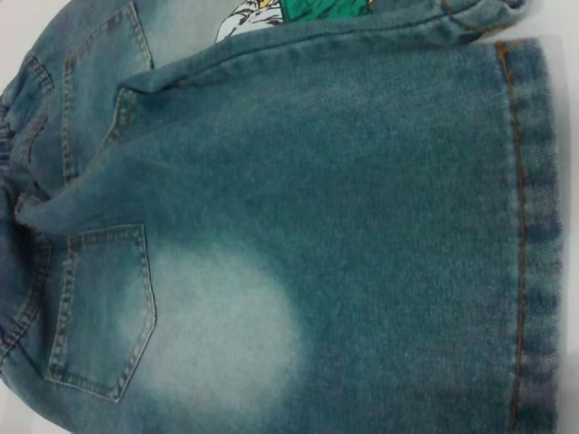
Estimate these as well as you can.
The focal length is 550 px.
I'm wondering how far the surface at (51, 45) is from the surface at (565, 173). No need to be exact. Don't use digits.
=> eighteen inches
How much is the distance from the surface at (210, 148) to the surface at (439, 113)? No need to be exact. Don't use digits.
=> five inches
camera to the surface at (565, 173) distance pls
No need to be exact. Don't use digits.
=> eight inches
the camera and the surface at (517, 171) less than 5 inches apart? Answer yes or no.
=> no
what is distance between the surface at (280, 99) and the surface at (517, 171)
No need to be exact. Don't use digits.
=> five inches
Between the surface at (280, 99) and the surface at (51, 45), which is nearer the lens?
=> the surface at (280, 99)
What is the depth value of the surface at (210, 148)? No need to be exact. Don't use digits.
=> twelve inches
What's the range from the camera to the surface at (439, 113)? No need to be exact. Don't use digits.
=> nine inches
